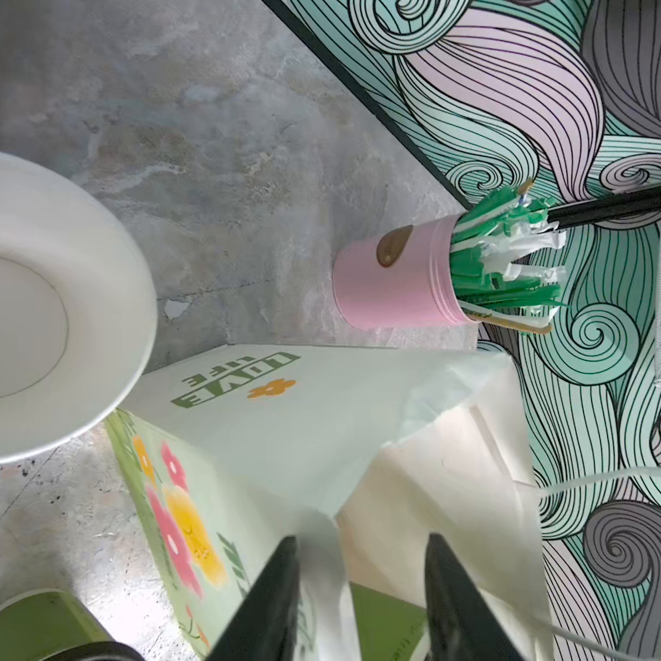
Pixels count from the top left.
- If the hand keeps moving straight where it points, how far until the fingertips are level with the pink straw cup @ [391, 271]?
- 31.2 centimeters
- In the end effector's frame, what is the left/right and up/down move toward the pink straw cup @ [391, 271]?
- 3.4 centimeters right, 2.8 centimeters down
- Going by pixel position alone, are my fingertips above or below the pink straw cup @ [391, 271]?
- below
